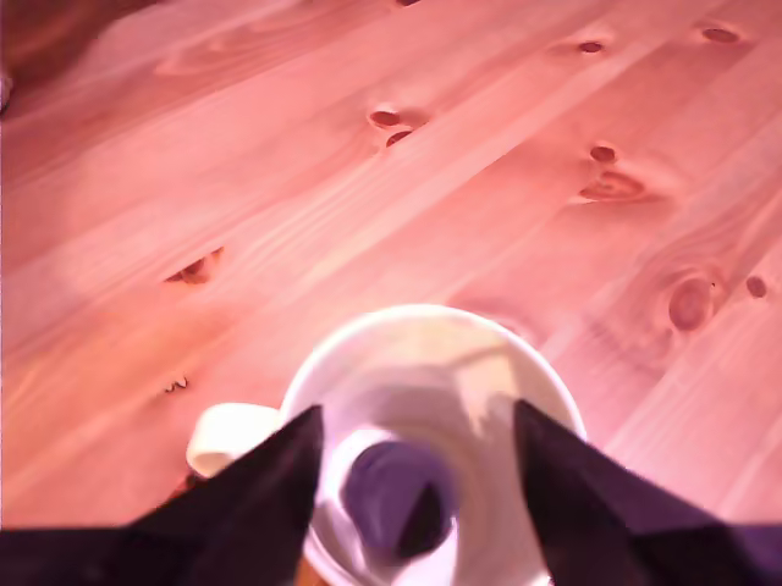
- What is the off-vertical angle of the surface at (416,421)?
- Approximately 28 deg
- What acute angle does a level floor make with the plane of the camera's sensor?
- Approximately 33 deg
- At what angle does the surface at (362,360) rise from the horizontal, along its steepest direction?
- Approximately 75 deg
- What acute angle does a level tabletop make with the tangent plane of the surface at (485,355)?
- Approximately 68 deg
